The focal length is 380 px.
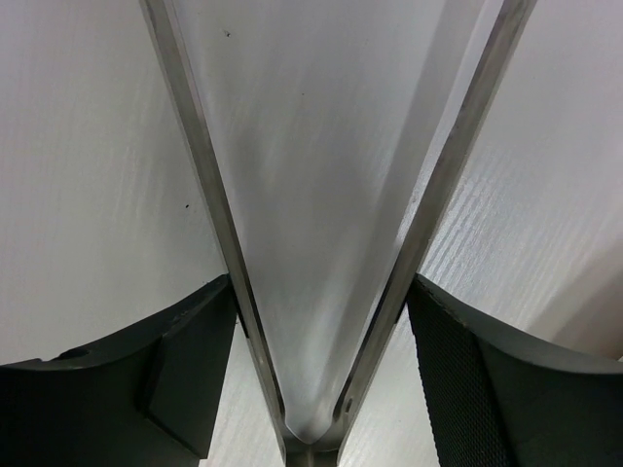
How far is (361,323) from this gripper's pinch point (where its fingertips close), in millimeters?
27

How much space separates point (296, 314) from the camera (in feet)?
0.51

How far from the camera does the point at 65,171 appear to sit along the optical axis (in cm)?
13.6

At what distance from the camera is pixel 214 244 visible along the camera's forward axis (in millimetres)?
146

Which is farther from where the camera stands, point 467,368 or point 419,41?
point 419,41

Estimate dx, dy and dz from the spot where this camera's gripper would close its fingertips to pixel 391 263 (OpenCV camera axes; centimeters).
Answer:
(2.9, -0.8, 0.1)

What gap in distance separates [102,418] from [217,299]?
6.3 centimetres

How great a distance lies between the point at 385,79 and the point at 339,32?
0.02m

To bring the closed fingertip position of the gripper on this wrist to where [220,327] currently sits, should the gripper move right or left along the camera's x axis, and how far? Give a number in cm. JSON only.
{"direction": "left", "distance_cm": 3.3}

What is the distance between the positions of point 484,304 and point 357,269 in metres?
0.06

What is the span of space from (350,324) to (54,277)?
12.0cm

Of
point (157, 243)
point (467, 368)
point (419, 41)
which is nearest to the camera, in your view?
point (467, 368)

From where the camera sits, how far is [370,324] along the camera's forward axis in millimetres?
159

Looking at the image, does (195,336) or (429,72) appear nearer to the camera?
(195,336)

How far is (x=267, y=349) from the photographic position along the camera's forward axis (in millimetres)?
162

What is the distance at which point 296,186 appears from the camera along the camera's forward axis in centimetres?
14.0

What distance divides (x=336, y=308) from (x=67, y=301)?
109 millimetres

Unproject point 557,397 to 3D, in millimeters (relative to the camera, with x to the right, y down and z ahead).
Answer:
(34, 23, 53)

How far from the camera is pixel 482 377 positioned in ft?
0.26

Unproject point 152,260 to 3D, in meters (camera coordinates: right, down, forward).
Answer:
(-0.064, 0.010, 0.148)

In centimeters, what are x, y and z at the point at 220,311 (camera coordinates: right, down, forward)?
(-3.2, 2.6, 12.7)

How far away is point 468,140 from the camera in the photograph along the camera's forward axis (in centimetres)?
13.6

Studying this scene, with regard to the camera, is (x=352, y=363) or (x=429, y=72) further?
(x=352, y=363)

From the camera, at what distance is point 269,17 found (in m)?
0.12

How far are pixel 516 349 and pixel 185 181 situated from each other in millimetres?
116

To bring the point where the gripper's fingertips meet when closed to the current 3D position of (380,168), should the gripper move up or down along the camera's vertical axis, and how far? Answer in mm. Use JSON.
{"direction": "up", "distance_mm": 43}

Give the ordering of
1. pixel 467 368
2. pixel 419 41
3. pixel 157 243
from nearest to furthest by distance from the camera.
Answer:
pixel 467 368
pixel 419 41
pixel 157 243
